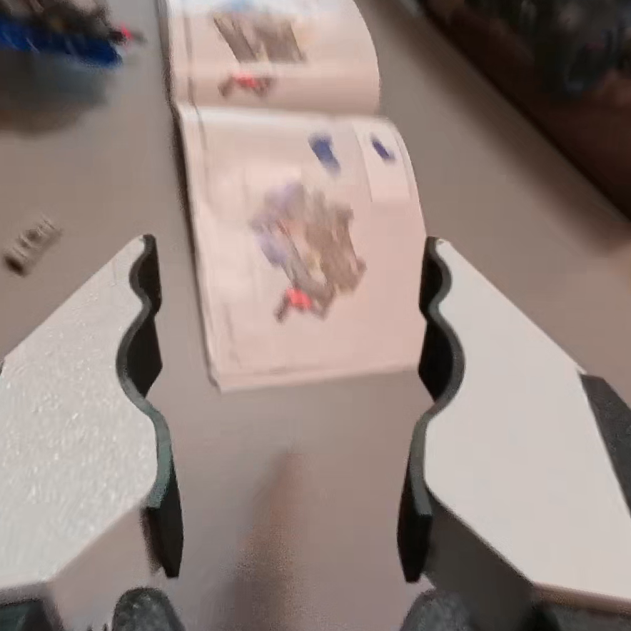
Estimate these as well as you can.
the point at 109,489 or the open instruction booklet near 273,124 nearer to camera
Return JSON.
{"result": "point at 109,489"}
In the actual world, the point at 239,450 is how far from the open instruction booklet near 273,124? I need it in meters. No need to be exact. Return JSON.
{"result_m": 0.14}
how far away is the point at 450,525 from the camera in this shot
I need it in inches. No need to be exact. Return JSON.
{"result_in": 3}
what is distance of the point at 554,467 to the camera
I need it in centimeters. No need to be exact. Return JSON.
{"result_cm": 8}
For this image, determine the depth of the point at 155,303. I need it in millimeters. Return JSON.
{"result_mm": 122}
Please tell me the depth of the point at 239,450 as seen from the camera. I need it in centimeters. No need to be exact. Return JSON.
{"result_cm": 20}
